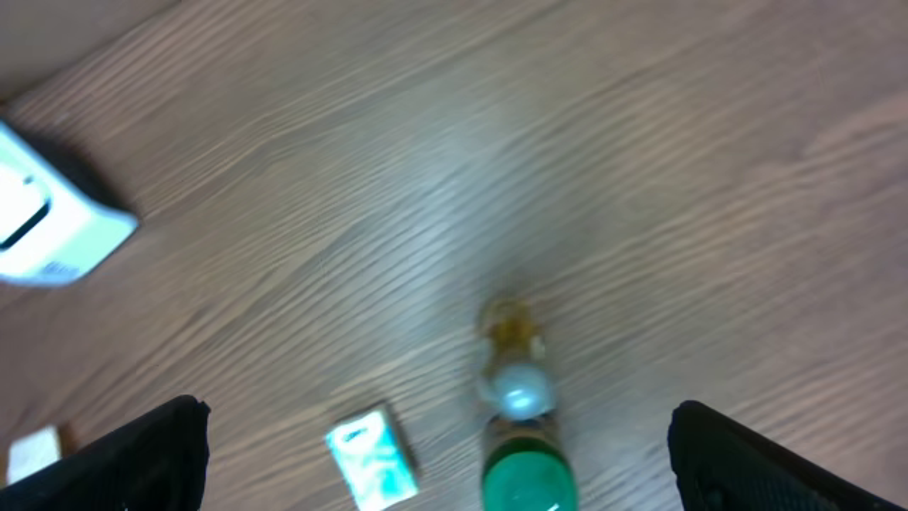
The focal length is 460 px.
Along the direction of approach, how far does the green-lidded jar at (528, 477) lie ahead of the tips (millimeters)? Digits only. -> 145
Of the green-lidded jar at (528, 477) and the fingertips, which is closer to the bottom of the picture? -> the green-lidded jar at (528, 477)
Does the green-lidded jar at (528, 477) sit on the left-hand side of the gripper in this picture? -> no
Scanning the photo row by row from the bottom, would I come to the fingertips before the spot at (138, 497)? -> no
